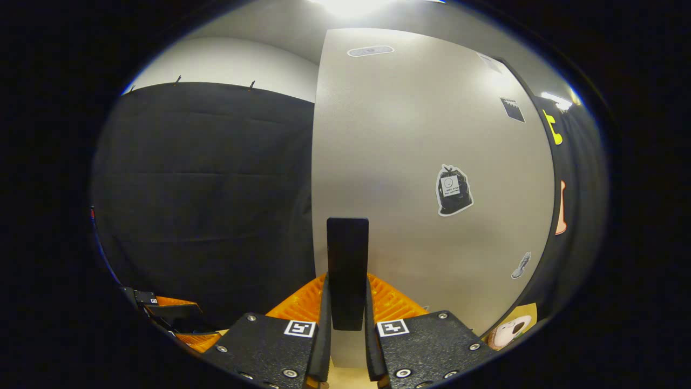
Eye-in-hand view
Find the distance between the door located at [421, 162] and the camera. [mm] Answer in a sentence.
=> From the viewpoint of this photo, the door located at [421, 162] is 142 millimeters away.
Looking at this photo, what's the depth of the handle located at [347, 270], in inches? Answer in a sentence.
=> From the lens, the handle located at [347, 270] is about 4.9 inches away.
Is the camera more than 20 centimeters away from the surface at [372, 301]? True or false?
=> false
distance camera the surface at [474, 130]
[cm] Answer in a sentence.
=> The estimated depth of the surface at [474, 130] from the camera is 11.9 centimeters.
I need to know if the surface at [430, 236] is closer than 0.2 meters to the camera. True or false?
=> true
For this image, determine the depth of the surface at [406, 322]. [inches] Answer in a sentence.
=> The surface at [406, 322] is at a depth of 2.4 inches.
